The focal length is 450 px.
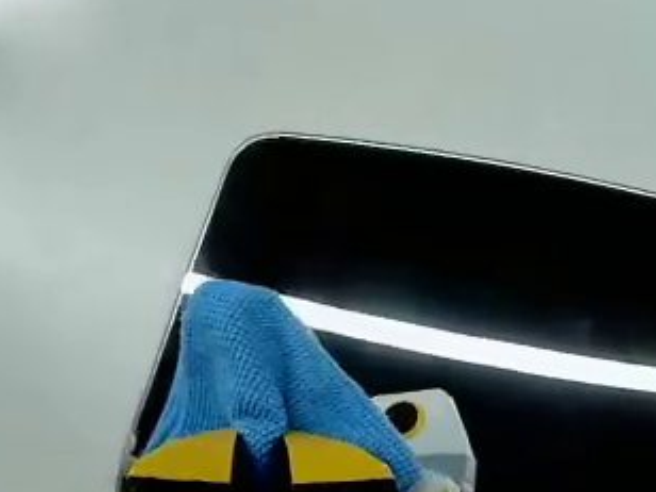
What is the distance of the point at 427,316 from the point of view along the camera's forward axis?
5.68 inches

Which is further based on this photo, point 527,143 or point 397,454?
point 527,143

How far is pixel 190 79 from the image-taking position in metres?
0.205

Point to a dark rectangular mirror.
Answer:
(486, 269)

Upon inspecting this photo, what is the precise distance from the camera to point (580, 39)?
0.589ft

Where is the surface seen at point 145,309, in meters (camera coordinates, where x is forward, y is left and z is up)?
(0.163, 0.070, -0.026)

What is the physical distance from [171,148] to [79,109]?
0.077 metres

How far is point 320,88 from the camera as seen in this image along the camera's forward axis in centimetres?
18.9

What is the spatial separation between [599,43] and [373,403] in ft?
0.642

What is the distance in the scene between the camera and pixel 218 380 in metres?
0.122

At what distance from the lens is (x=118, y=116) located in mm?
205

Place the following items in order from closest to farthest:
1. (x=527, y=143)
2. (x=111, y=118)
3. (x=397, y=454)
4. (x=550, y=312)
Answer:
(x=397, y=454)
(x=550, y=312)
(x=527, y=143)
(x=111, y=118)

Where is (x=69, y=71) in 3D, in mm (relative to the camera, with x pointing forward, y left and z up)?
(231, 157, 111)

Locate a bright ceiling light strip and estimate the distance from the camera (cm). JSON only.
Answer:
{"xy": [510, 354], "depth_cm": 13.5}

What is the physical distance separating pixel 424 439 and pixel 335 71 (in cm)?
15.3

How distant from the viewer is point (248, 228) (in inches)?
6.54

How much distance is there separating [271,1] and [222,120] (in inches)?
3.33

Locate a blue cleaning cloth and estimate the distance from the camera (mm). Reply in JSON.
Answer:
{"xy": [254, 384], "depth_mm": 119}

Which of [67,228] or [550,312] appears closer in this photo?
[550,312]

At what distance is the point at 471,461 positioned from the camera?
4.80 inches
